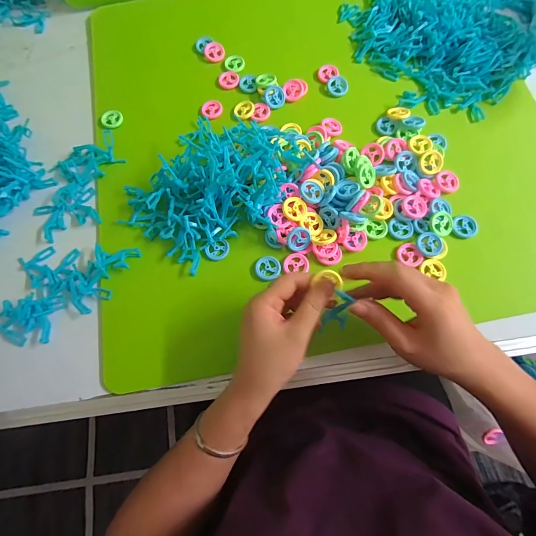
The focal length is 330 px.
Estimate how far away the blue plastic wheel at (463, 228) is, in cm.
40.3
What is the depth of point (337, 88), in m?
0.470
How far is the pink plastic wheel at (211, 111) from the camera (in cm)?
47.0
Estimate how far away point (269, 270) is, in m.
0.389
